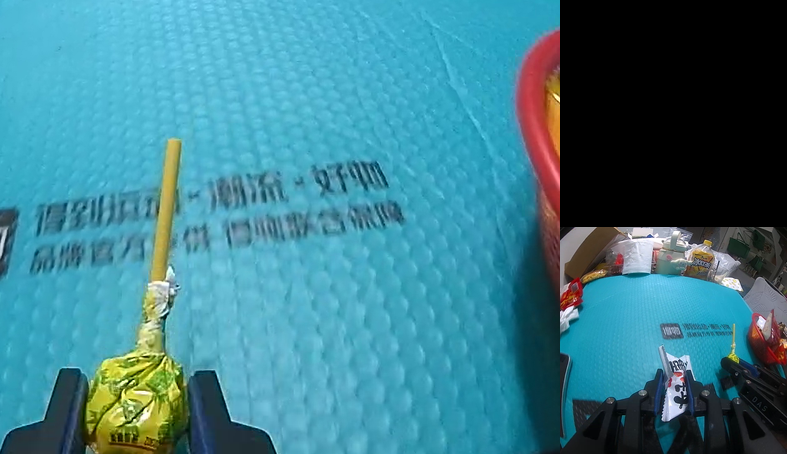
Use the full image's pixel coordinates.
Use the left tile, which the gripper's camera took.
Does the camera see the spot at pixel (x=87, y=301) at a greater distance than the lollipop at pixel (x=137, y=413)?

yes

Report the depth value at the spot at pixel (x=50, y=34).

I'd say 26.6 cm.

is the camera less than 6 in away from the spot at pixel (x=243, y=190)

no

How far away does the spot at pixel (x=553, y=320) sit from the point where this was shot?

Approximately 15.6 cm.

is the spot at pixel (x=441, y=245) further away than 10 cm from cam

yes

